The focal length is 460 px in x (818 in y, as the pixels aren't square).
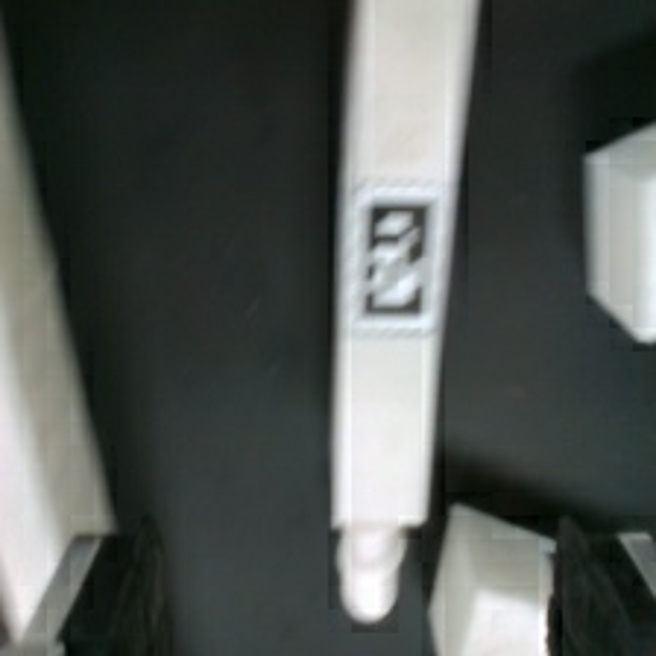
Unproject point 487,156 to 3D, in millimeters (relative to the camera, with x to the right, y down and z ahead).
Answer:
(55, -33, 164)

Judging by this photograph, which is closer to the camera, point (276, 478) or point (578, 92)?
point (578, 92)

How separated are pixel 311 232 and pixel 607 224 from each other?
101mm

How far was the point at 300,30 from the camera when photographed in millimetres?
153

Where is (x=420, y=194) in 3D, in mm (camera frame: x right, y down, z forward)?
(26, -21, 135)

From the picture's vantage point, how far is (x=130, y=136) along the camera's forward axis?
0.16 meters

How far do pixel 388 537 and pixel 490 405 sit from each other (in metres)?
0.05

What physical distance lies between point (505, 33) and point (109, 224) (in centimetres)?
14.1

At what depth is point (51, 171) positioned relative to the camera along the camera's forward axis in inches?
6.24

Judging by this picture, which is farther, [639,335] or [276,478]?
[276,478]

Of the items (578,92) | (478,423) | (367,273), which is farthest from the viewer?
(478,423)

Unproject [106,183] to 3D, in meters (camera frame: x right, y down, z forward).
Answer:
(-0.078, -0.027, 0.160)

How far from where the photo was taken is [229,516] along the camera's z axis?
187mm

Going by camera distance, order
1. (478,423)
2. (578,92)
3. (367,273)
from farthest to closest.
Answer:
(478,423) > (578,92) > (367,273)

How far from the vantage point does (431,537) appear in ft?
0.63

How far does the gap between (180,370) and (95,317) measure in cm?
3.1

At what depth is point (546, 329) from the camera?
177 millimetres

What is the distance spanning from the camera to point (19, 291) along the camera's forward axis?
5.75 inches

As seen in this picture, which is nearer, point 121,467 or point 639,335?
point 639,335

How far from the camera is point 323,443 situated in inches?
7.18

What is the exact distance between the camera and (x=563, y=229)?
17.0 cm

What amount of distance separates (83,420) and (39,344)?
1.00 inches

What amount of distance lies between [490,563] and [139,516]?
0.449ft
